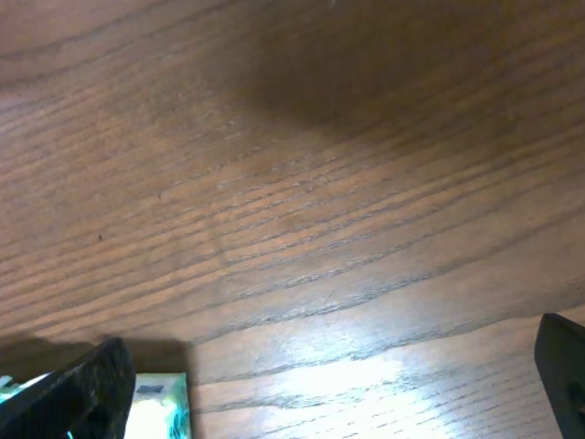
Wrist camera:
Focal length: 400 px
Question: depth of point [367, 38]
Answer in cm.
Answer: 17.5 cm.

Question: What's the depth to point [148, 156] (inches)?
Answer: 7.7 in.

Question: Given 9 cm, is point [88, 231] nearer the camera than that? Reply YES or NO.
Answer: NO.

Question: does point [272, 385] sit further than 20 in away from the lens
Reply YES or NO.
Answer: NO.

